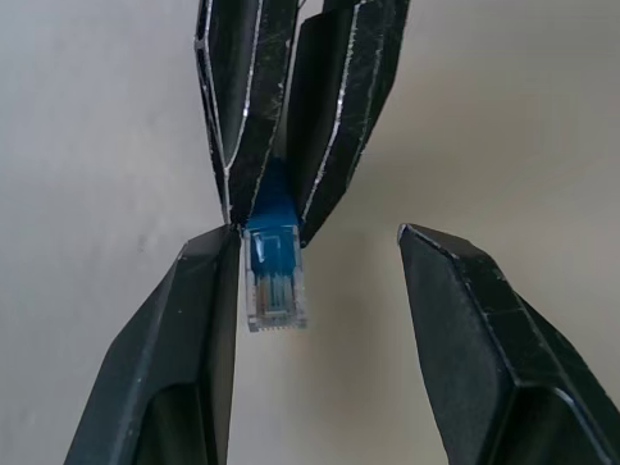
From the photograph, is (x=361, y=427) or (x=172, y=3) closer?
(x=361, y=427)

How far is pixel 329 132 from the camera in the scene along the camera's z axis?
0.09 m

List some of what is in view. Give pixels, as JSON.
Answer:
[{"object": "blue cable", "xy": [274, 270]}]

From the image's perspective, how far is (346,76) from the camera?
0.266ft

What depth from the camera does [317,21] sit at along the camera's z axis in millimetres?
94

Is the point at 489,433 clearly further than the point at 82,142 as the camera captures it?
No

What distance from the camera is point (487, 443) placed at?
0.07m

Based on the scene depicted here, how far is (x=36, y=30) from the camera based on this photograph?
0.423 feet

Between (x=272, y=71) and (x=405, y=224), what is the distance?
4.5 cm

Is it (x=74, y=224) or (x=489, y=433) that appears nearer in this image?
(x=489, y=433)

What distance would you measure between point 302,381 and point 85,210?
0.06 meters

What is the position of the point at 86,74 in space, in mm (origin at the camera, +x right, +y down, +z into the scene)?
(-58, -41, 126)

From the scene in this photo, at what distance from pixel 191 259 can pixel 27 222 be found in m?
0.05

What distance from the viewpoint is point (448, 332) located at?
0.254 feet

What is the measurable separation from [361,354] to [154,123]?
0.07 meters

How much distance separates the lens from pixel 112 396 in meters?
0.06

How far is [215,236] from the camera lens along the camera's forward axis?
0.10m

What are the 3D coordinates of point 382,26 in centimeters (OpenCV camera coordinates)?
(1.2, -3.4, 8.1)
